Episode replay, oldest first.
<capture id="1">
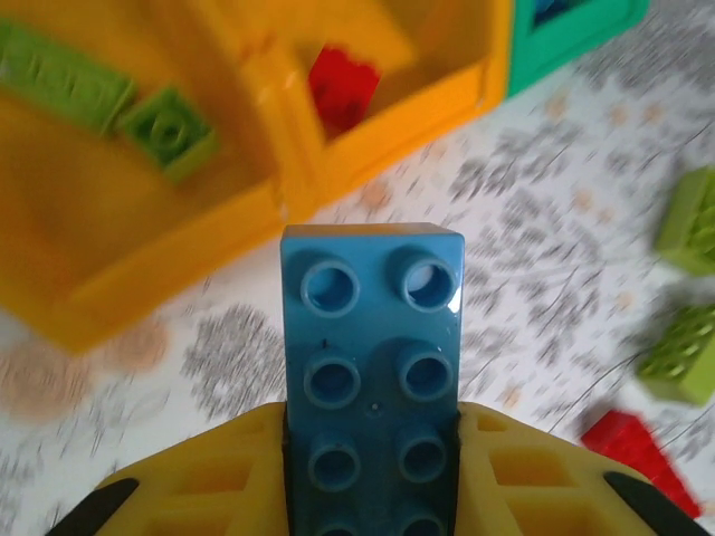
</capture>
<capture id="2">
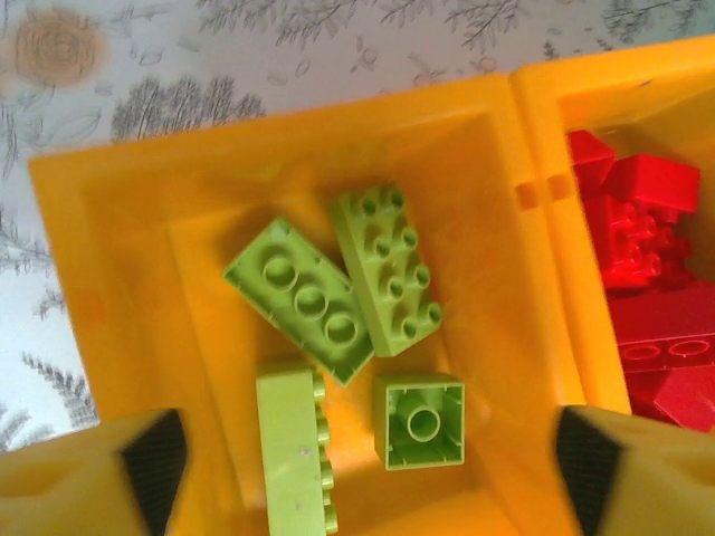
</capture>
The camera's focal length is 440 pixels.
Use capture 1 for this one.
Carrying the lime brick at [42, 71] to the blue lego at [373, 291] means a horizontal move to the right in the frame.
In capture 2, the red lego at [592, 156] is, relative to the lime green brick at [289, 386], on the right.
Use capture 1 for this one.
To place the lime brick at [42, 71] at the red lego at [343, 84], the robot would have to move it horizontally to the right in the image.
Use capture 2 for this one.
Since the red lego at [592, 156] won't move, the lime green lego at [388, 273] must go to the right in the image to meet it.
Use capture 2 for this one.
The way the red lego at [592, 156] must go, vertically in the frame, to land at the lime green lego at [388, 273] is down.
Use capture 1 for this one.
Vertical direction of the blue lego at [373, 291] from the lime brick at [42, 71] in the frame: down
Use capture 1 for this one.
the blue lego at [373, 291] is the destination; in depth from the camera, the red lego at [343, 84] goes closer
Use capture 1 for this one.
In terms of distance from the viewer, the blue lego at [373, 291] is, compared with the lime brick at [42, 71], closer.
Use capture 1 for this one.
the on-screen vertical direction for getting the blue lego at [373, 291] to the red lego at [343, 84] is up
